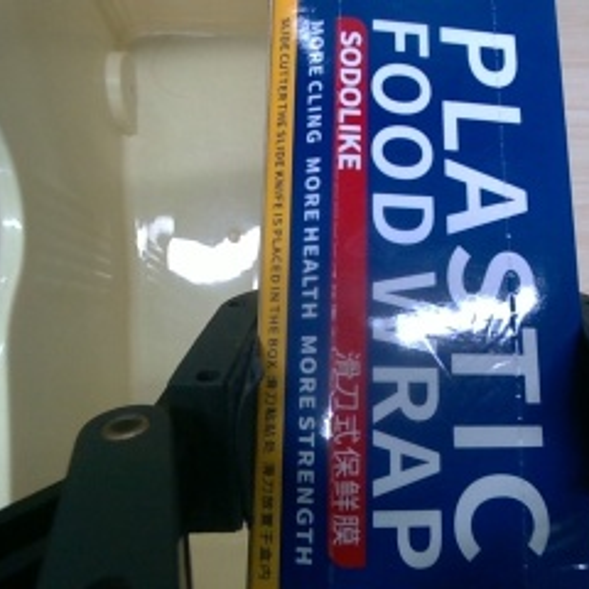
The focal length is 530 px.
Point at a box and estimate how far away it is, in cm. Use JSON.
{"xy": [423, 492], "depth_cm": 8.2}
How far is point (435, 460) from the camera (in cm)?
8.4
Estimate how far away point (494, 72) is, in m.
0.105
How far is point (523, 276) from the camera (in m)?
0.093
